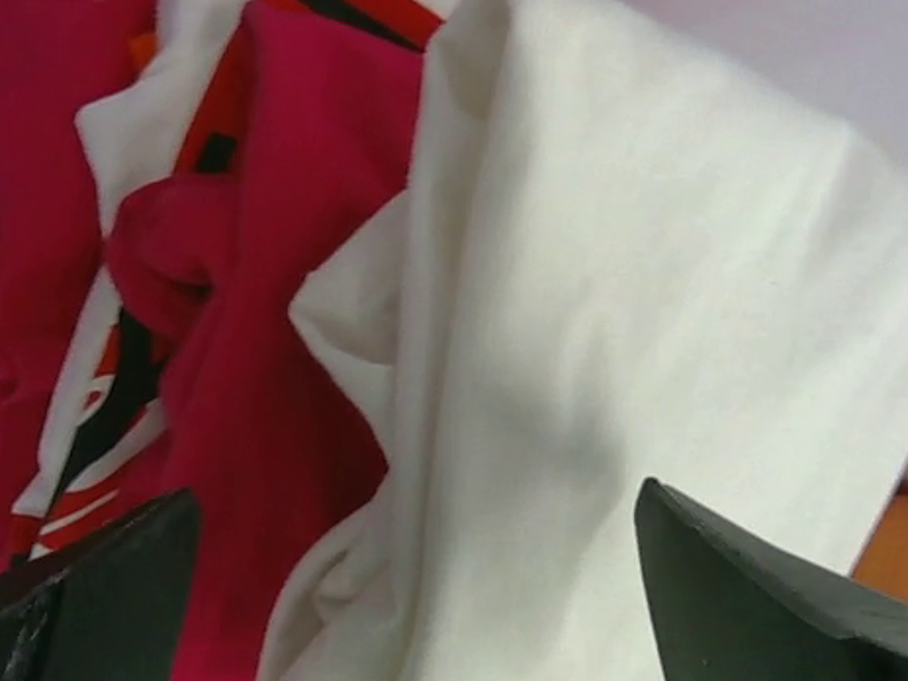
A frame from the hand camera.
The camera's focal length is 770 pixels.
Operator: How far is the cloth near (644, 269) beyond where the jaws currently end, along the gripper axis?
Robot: 3.6 centimetres
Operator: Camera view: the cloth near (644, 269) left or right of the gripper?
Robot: right
